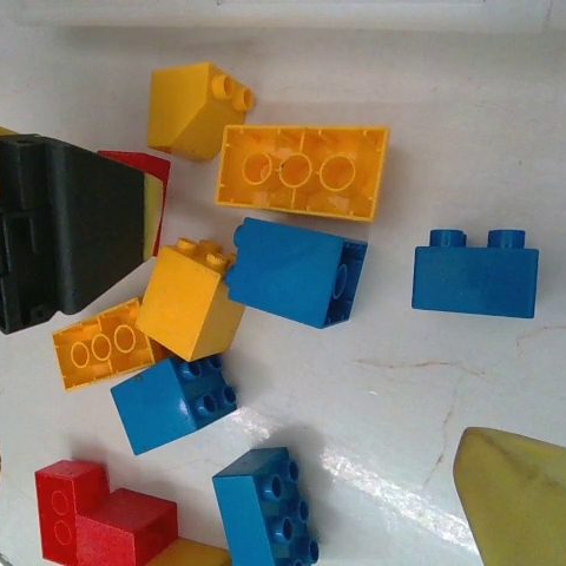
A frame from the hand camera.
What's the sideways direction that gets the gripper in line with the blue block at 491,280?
Right
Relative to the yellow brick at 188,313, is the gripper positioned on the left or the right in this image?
Right
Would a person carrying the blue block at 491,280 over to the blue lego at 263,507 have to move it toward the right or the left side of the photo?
Left
